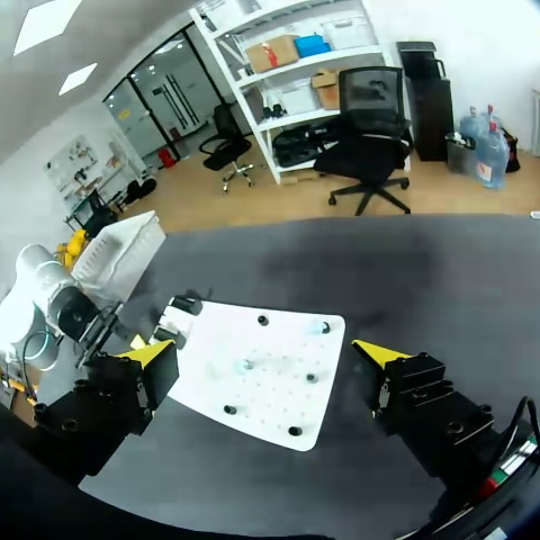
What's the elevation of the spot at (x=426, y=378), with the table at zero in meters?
0.170
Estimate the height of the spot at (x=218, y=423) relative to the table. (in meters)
0.000
